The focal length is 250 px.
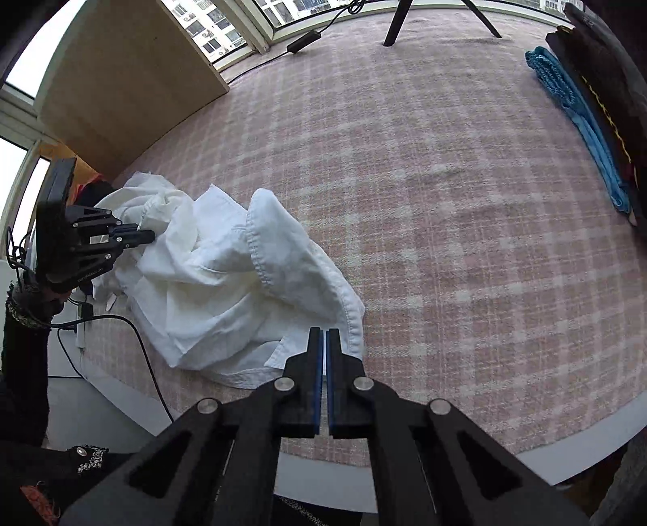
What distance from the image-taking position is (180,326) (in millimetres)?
142

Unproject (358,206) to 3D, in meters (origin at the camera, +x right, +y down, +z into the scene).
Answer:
(0.024, -0.044, 0.169)

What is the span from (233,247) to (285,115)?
0.154 meters

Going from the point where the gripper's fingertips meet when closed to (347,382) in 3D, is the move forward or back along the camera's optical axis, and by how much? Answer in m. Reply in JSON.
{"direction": "back", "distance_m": 0.048}

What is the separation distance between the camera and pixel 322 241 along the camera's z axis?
171 millimetres

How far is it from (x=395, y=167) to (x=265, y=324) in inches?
5.65

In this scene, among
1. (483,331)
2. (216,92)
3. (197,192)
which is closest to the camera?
(483,331)

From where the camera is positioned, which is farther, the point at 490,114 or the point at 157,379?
the point at 157,379

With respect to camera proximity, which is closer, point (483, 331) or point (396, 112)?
point (483, 331)

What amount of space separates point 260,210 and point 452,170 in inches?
5.46

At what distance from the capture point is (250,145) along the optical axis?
0.208m

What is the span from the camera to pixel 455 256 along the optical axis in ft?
0.480

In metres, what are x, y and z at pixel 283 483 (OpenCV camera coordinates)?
(-0.032, 0.168, 0.142)

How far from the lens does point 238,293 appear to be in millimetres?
148

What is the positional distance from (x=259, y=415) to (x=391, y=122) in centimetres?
21.4

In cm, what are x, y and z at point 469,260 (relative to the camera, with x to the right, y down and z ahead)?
(9.5, -0.7, 14.3)

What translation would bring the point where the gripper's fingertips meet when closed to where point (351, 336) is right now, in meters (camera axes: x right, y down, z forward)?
(0.014, 0.000, 0.005)

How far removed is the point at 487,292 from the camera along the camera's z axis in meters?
0.136

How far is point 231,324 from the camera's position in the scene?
144mm

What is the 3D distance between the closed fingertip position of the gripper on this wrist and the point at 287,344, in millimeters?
35

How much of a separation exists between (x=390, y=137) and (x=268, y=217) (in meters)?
0.124

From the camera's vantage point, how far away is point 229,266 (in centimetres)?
14.1

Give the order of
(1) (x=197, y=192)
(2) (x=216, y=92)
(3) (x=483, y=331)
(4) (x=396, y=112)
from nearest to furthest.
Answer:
(3) (x=483, y=331) → (4) (x=396, y=112) → (1) (x=197, y=192) → (2) (x=216, y=92)

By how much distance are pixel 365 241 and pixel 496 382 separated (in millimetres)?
133

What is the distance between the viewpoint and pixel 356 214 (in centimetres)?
16.8

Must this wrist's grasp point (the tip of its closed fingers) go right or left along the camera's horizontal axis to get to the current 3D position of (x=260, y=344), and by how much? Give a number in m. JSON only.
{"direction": "left", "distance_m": 0.043}
